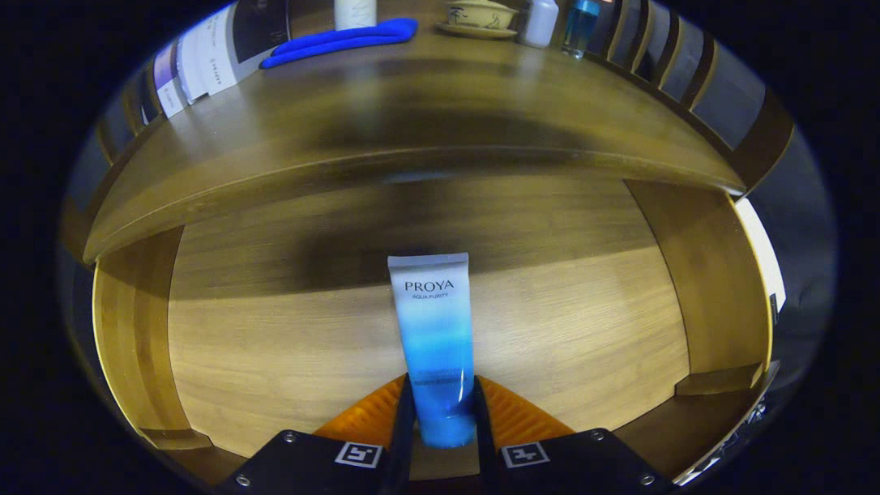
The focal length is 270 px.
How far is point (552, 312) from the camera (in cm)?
17.4
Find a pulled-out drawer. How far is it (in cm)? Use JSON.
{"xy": [280, 347], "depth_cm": 15.2}
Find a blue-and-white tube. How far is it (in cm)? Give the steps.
Location: (435, 347)
Opposite edges: (404, 353), (472, 349)
Apparent size = sqrt((472 - 404)^2 + (353 - 349)^2) = 68 px
Real size ≈ 3.3 cm
Distance from the camera = focal length * real size / apparent size = 270 * 3.3 / 68 = 13.1 cm
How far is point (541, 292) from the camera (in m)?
0.179
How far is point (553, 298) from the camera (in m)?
0.178
